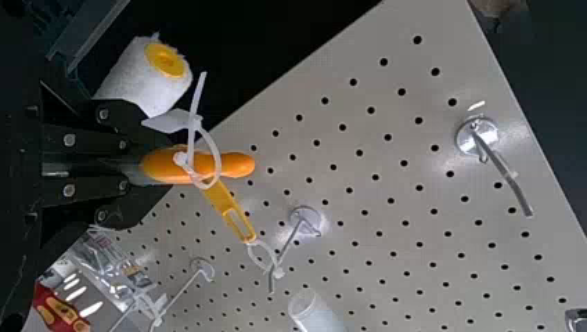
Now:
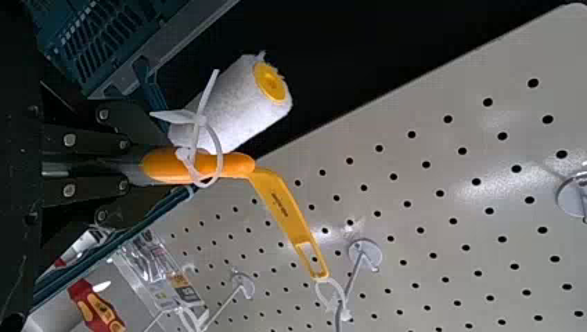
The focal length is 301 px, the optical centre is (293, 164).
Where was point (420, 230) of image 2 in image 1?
[349, 190]
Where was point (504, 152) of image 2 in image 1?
[406, 107]
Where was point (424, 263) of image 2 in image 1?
[358, 221]
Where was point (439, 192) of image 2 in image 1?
[359, 152]
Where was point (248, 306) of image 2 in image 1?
[211, 289]
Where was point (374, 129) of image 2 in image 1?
[291, 100]
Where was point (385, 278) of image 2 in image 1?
[328, 241]
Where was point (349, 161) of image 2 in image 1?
[275, 133]
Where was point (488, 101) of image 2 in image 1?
[383, 61]
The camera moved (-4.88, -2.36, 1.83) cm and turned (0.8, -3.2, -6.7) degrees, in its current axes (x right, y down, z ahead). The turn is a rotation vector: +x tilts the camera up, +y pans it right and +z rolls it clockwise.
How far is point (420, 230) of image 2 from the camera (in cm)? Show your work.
Same point in image 1: (349, 190)
Lens distortion: small
With the camera's turn undone = (349, 190) rotated by (-0.8, 3.2, 6.7) degrees = (363, 202)
Disparity in x = 363 − 420 = -57 px
Pixels from centre = 363 − 293 = 70 px
Depth = (focal length × move right − pixels from centre × move ahead) ÷ disparity = (301 × (-4.88) − 70 × 1.83) ÷ (-57) = (-1468.88 − 128.1) ÷ (-57) = -1596.98 ÷ (-57) = 28.0 cm
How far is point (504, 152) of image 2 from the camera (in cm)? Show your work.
Same point in image 1: (406, 107)
Lens distortion: small
With the camera's turn undone = (406, 107) rotated by (-0.8, 3.2, 6.7) degrees = (431, 125)
Disparity in x = 431 − 504 = -73 px
Pixels from centre = 431 − 293 = 138 px
Depth = (focal length × move right − pixels from centre × move ahead) ÷ disparity = (301 × (-4.88) − 138 × 1.83) ÷ (-73) = (-1468.88 − 252.54) ÷ (-73) = -1721.42 ÷ (-73) = 23.6 cm
